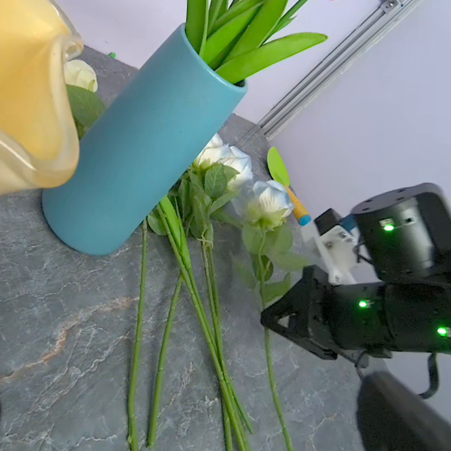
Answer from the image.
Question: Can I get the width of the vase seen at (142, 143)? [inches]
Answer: approx. 3.3 in

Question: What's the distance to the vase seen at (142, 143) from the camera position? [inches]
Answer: approx. 12.0 in

